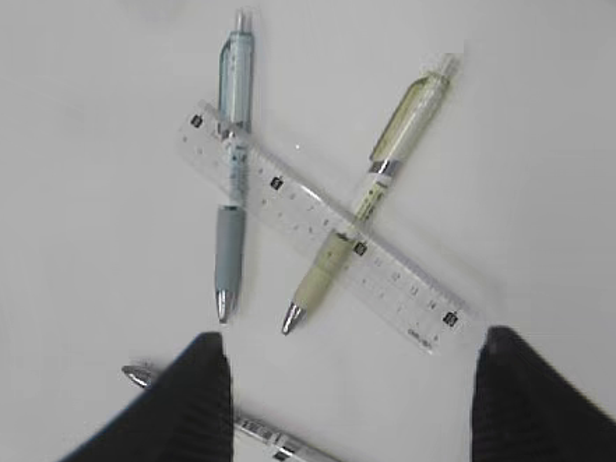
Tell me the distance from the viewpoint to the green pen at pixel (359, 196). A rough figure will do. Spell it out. three hundred eighteen millimetres
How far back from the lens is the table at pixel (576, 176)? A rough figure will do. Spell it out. two hundred ninety-one millimetres
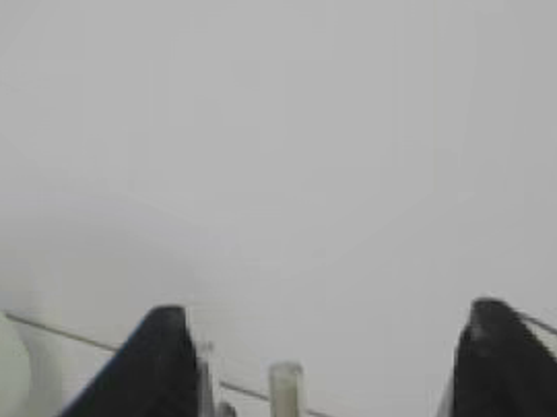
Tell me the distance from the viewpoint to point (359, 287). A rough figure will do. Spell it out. three hundred fifty-nine millimetres
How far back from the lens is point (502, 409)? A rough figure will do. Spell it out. ninety-four millimetres
